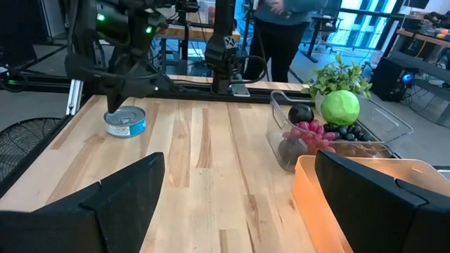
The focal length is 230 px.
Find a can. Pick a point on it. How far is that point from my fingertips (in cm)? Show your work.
Where the fingertips would meet: at (246, 163), depth: about 10.9 cm
Can: at (125, 121), depth: about 48.4 cm
Forward = object depth - fingertip depth = 48.4 - 10.9 = 37.5 cm
Right of the fingertips: about -21.9 cm
Down from the fingertips: about -2.6 cm
Straight-line distance = sqrt(forward^2 + right^2 + down^2) = sqrt(37.5^2 + (-21.9)^2 + (-2.6)^2) = 43.5 cm
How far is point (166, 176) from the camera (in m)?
0.407
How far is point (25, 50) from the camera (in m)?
2.813
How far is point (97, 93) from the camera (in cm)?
63.0
